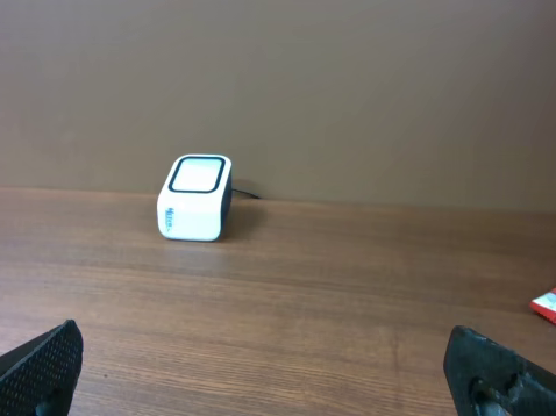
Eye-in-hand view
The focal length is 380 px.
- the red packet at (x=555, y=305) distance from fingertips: 40.7 centimeters
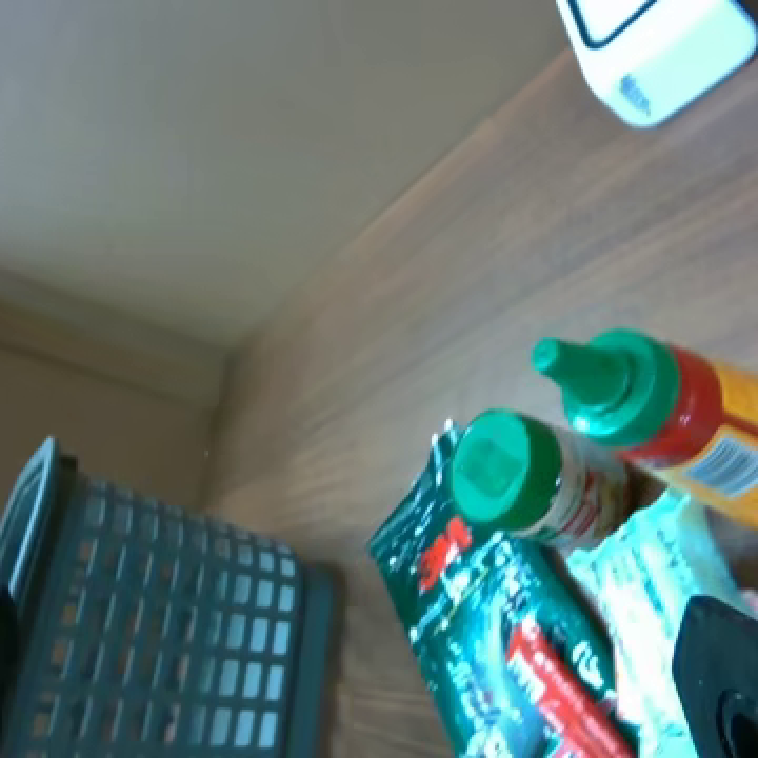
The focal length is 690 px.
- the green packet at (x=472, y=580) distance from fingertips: 38.3 centimeters
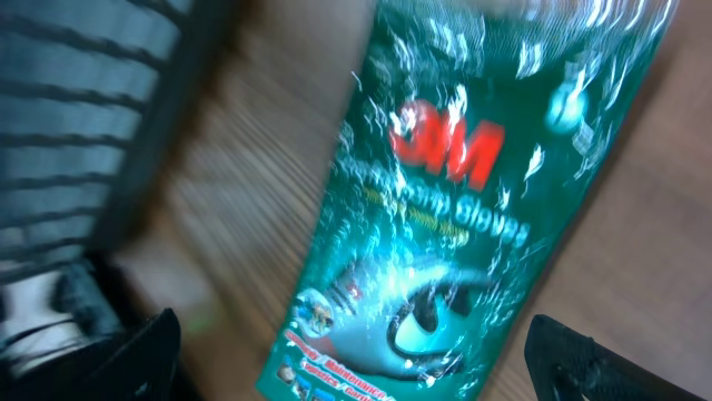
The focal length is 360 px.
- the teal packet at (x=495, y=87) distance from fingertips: 14.6 centimeters
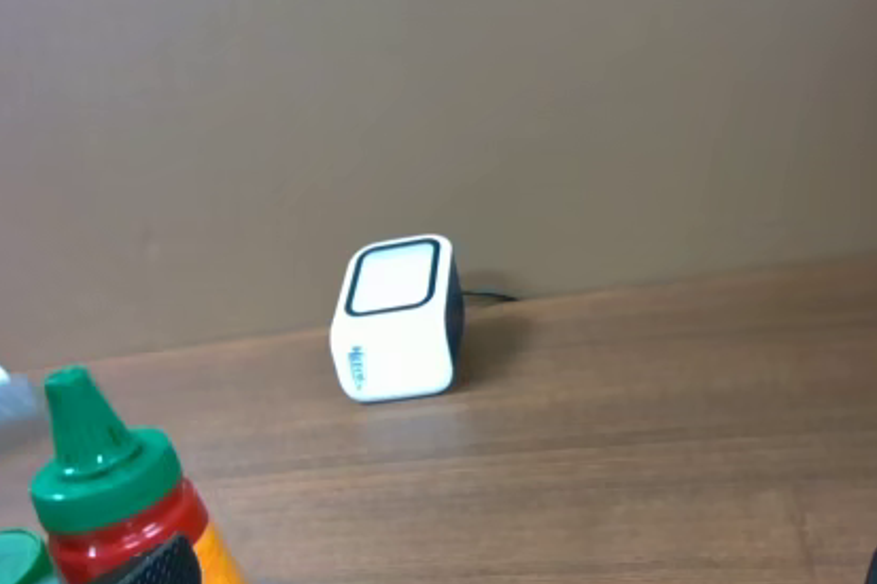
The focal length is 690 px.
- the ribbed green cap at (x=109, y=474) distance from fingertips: 16.2 centimeters
